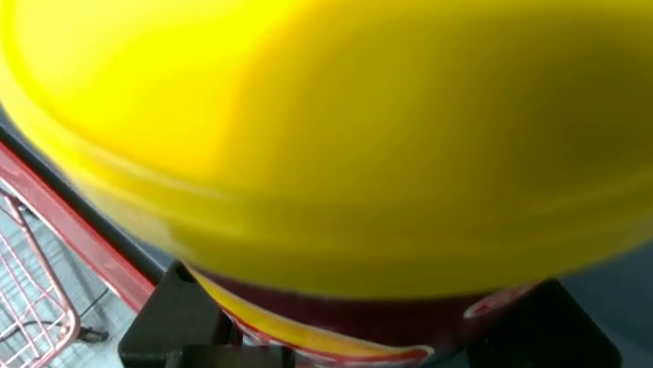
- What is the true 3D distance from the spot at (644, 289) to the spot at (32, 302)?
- About 145.7cm, straight-line.
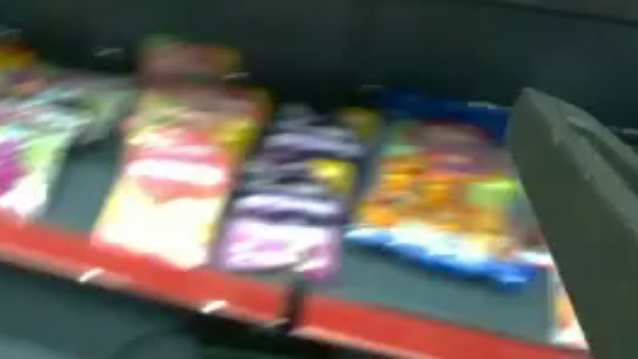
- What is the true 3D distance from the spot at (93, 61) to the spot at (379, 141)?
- About 38.9cm, straight-line.
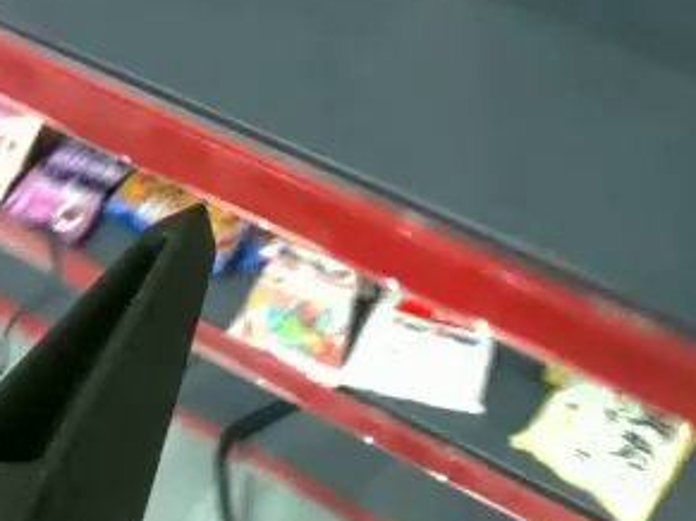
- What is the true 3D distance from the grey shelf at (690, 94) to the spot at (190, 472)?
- About 108.7cm, straight-line.
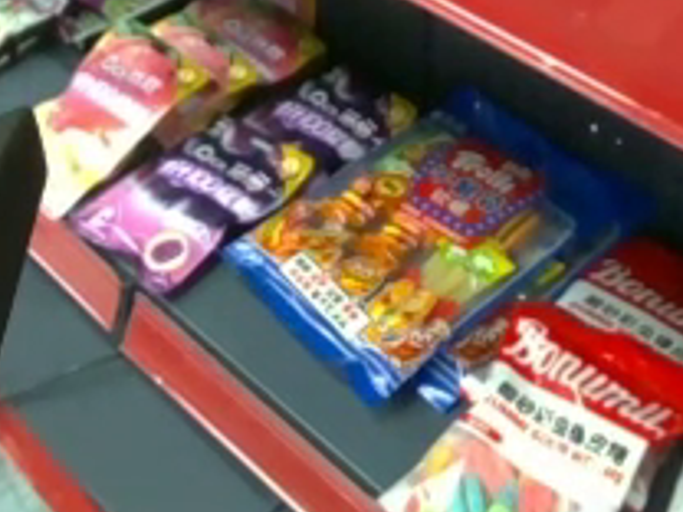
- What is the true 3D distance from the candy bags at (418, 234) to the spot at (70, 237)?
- About 25.2cm, straight-line.
